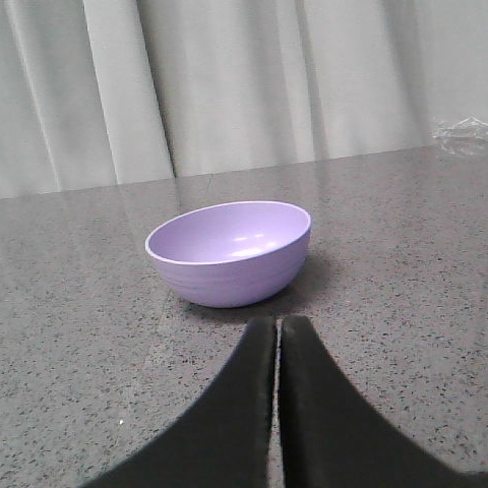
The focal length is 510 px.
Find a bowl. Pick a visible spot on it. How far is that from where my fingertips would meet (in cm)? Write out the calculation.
Where the fingertips would meet: pixel (281, 356), depth ≈ 12.0 cm
Bowl: pixel (263, 258), depth ≈ 35.5 cm
Ahead = object depth - fingertip depth = 35.5 - 12.0 = 23.5 cm
Right of the fingertips ≈ -1.2 cm
Down from the fingertips ≈ -0.9 cm
Straight-line distance = √(ahead² + right² + down²) = √(23.5² + (-1.2)² + (-0.9)²) = 23.5 cm
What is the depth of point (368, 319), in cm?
36.8
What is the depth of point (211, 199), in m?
0.701
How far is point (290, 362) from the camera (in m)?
0.095
